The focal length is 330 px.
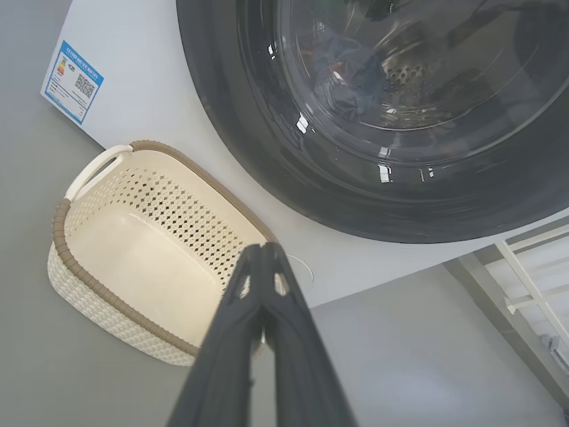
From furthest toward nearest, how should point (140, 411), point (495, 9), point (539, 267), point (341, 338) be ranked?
point (539, 267) > point (341, 338) > point (140, 411) > point (495, 9)

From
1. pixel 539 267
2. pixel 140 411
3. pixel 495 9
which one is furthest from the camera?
pixel 539 267

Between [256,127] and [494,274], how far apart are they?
169.9 centimetres

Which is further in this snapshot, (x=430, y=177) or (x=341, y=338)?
(x=341, y=338)

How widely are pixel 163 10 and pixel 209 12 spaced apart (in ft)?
0.231

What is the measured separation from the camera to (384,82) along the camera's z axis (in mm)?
347

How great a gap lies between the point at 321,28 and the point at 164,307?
0.415 meters

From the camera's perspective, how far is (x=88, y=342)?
379mm

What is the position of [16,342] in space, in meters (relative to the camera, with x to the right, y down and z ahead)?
(-0.284, 0.137, 0.329)

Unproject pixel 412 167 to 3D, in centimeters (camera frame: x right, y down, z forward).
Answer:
(14.7, -5.2, 37.3)

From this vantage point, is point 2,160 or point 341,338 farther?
point 341,338

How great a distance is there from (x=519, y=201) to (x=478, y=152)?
0.217ft

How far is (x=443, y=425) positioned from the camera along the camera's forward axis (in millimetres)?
845

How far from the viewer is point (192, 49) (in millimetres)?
323

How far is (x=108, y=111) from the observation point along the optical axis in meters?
0.434

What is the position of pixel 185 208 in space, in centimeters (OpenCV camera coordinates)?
(-15.2, -0.7, 49.3)

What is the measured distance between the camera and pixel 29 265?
36.9 cm

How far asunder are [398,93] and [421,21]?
73 millimetres

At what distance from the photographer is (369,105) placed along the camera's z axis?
1.199ft

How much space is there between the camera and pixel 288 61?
349mm

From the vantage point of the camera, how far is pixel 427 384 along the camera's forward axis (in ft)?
2.923

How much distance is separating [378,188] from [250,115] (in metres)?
0.171
